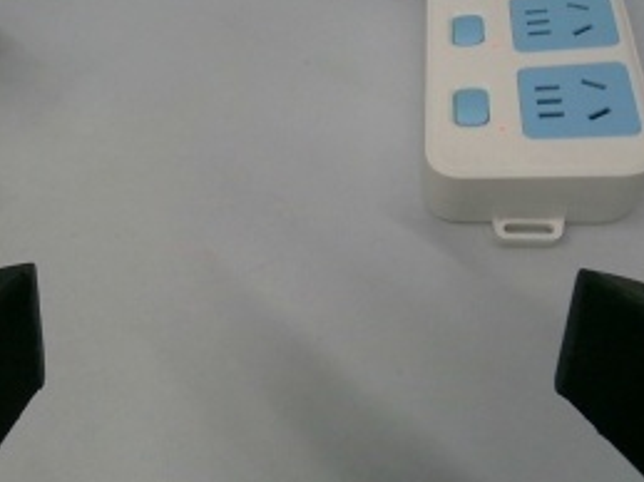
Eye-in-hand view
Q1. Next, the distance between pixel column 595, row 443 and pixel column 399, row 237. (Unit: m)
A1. 0.09 metres

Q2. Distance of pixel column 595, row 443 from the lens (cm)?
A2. 17 centimetres

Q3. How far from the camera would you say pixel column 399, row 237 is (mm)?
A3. 211 millimetres

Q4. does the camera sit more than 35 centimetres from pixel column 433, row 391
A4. no

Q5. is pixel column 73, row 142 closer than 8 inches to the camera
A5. no

